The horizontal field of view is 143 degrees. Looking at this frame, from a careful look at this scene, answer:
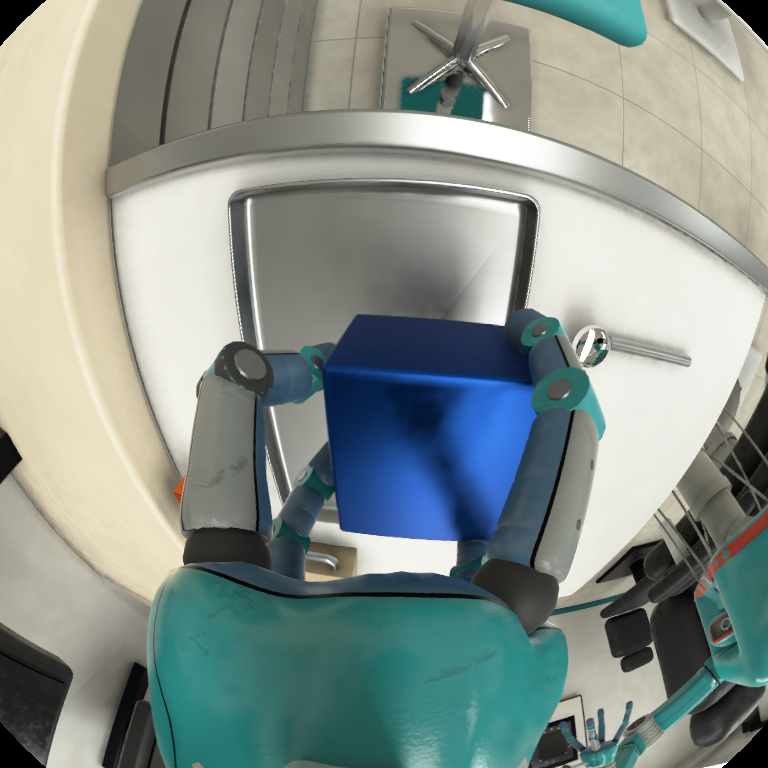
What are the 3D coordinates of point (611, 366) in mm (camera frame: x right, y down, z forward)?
(200, -15, 220)

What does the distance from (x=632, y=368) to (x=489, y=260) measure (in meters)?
0.174

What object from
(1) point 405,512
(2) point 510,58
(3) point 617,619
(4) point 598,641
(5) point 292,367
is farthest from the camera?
(4) point 598,641

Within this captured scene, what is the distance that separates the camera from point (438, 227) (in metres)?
0.180

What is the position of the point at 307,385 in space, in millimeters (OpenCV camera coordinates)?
(-22, 0, 86)

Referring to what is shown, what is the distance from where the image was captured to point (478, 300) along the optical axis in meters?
0.203

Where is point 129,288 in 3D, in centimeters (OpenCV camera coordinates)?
(-24.2, -9.1, 21.3)

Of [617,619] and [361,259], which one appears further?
[617,619]

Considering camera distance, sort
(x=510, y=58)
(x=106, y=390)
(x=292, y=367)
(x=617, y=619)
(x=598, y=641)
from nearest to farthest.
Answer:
(x=292, y=367) → (x=106, y=390) → (x=510, y=58) → (x=617, y=619) → (x=598, y=641)

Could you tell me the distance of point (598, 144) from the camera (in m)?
0.671

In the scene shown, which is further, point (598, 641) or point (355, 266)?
point (598, 641)

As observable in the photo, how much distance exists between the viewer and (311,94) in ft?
2.260

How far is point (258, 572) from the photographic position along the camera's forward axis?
1.39 inches

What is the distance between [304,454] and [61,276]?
28.2cm

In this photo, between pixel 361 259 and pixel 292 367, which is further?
pixel 361 259

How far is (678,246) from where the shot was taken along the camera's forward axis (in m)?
0.157

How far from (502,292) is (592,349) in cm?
7.8

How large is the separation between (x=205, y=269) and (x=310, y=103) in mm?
991

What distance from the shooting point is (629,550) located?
190.5 centimetres

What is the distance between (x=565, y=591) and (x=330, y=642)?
717mm

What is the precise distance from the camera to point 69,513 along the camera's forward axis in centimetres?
39.8

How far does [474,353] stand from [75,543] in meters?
1.318

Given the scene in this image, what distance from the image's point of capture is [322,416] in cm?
26.2
